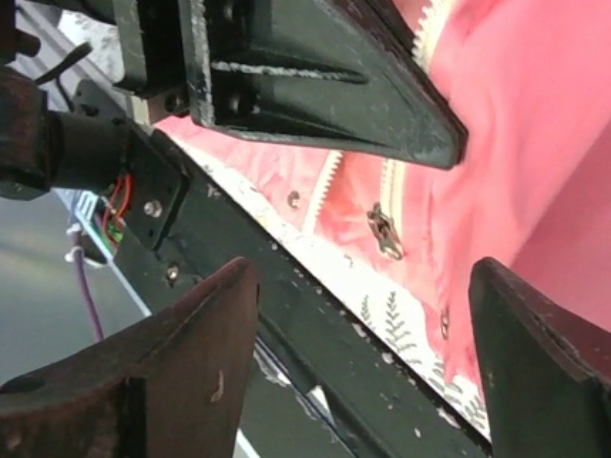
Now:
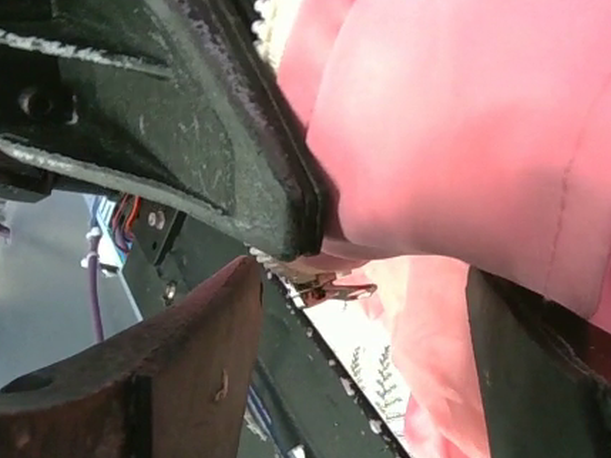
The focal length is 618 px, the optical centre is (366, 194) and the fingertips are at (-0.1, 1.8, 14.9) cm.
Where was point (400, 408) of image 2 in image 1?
[409, 339]
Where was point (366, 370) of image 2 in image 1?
[375, 313]
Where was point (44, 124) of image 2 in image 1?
[243, 116]
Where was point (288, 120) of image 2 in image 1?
[443, 101]
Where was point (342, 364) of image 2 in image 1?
[352, 312]
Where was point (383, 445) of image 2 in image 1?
[396, 372]
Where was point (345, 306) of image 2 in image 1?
[351, 264]
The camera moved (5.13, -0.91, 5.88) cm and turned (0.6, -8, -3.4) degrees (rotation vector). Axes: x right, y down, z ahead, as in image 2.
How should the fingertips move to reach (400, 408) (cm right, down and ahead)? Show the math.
Match in image 1: (409, 339)
Lens distortion: small
Without the rotation = (409, 339) rotated by (-0.6, 8, 3.4) degrees = (488, 354)
Parallax in x = 488 − 400 = 88 px
Pixels from centre = 488 − 366 = 122 px
Depth = (focal length × move right − pixels from centre × move ahead) ÷ parallax = (618 × 5.13 − 122 × 5.88) ÷ 88 = (3170.34 − 717.36) ÷ 88 = 2452.98 ÷ 88 = 27.9 cm
Right of the camera = (x − centre x) × depth ÷ focal length = (400 − 366) × 27.9 ÷ 618 = 1.5 cm
Down from the camera = (y − centre y) × depth ÷ focal length = (408 − 194) × 27.9 ÷ 618 = 9.7 cm
Offset = (right, down, depth) − fingertips = (1.5, 9.7, 27.9) − (-0.1, 1.8, 14.9) = (1.6, 7.9, 13.0) cm
Is that point where the fingertips would close? no
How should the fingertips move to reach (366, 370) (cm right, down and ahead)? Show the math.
Match in image 1: (375, 313)
Lens distortion: small
Without the rotation = (375, 313) rotated by (-0.6, 8, 3.4) degrees = (455, 324)
Parallax in x = 455 − 366 = 89 px
Pixels from centre = 455 − 366 = 89 px
Depth = (focal length × move right − pixels from centre × move ahead) ÷ parallax = (618 × 5.13 − 89 × 5.88) ÷ 89 = (3170.34 − 523.32) ÷ 89 = 2647.02 ÷ 89 = 29.7 cm
Right of the camera = (x − centre x) × depth ÷ focal length = (366 − 366) × 29.7 ÷ 618 = 0.0 cm
Down from the camera = (y − centre y) × depth ÷ focal length = (370 − 194) × 29.7 ÷ 618 = 8.5 cm
Offset = (right, down, depth) − fingertips = (0.0, 8.5, 29.7) − (-0.1, 1.8, 14.9) = (0.1, 6.7, 14.8) cm
Is that point where the fingertips would close? no
